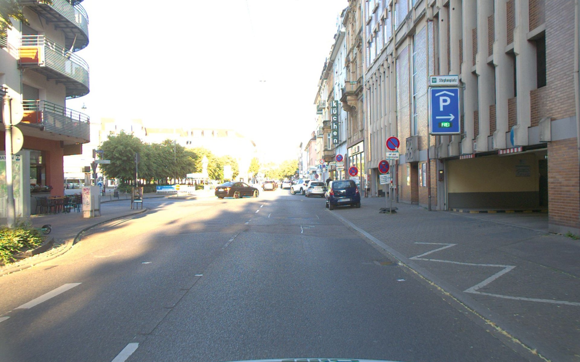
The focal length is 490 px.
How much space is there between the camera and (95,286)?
7497mm

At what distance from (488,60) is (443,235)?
6.27 meters

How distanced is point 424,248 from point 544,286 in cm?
419

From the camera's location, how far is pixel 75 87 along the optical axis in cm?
2790

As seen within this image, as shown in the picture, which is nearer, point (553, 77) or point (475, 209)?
point (553, 77)

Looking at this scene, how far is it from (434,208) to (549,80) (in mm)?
10050

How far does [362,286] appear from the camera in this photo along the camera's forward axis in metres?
7.30

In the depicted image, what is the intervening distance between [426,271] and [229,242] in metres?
5.22

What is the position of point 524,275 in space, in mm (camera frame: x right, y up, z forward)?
(3605, -1460, 7638)

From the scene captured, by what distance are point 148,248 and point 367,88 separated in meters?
28.1

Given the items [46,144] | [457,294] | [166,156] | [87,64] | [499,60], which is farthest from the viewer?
[166,156]

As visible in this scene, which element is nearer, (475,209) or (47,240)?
(47,240)

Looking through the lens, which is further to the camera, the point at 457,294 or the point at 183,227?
the point at 183,227

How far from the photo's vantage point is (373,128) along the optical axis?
117 ft

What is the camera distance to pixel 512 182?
21.3m

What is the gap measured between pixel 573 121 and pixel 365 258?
5664 millimetres

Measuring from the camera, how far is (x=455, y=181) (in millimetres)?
21261

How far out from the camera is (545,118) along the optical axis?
1208cm

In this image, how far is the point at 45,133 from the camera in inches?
913

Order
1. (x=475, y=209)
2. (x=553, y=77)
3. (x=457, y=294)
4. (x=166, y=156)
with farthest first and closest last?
(x=166, y=156) → (x=475, y=209) → (x=553, y=77) → (x=457, y=294)

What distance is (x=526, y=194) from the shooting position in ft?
70.0

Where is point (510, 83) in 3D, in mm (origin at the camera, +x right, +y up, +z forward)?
(6416, 2700, 14510)

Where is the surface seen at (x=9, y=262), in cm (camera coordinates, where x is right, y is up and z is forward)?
(-574, -163, 981)
